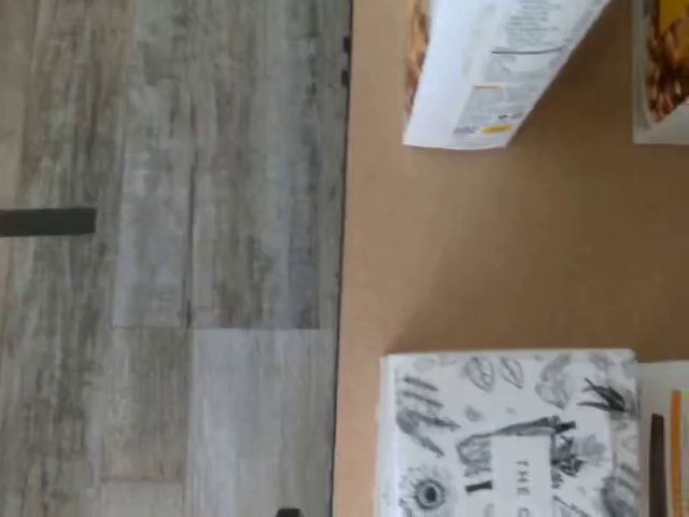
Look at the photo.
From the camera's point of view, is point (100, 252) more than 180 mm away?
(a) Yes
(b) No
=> (a)
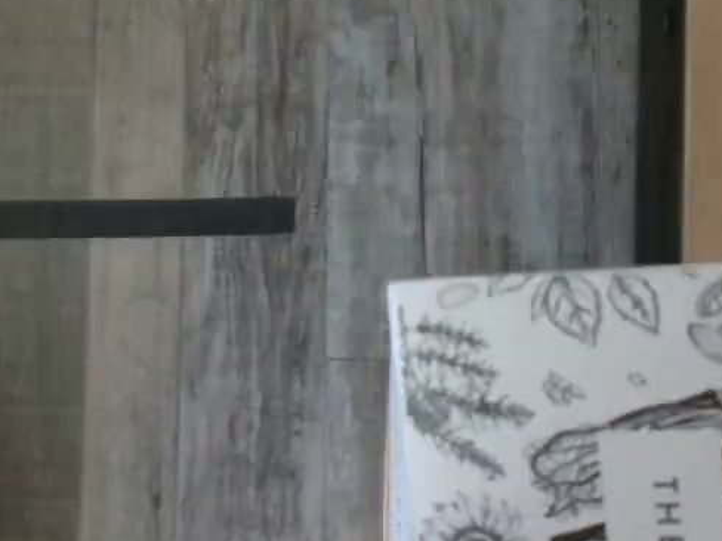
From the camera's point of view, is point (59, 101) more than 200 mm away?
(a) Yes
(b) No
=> (a)
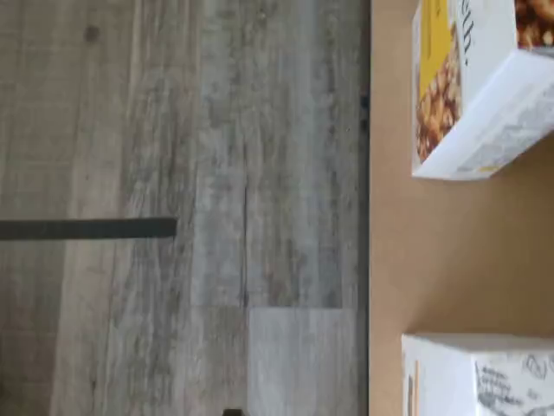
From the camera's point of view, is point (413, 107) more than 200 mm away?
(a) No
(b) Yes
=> (b)
